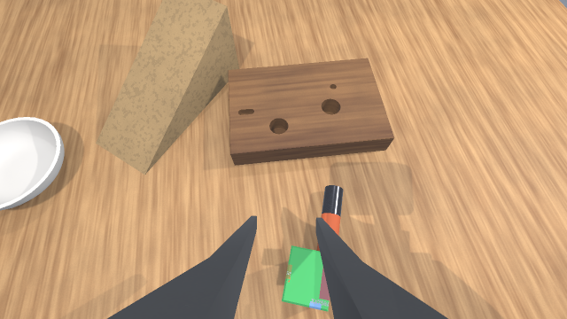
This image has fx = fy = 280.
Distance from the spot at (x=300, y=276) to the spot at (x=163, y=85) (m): 0.19
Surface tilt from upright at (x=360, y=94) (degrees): 90
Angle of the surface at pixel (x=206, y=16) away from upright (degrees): 63
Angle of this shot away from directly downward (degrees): 26
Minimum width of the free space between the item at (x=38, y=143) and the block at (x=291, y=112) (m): 0.13
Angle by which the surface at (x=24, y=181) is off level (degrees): 0
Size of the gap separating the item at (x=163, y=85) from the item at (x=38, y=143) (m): 0.02
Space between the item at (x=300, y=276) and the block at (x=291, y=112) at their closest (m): 0.08
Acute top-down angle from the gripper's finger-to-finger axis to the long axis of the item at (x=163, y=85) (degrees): 60
